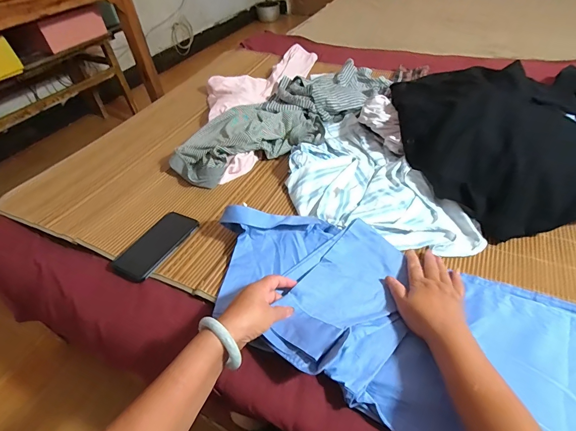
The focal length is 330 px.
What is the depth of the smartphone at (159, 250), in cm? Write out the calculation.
Edge pixels: (122, 277), (191, 217)
Actual span across the view ≈ 17.3 cm
Span in pixels = sqrt((191 - 122)^2 + (277 - 217)^2) = 91 px
Depth = focal length * actual span / span in pixels = 330 * 17.3 / 91 = 62.7 cm
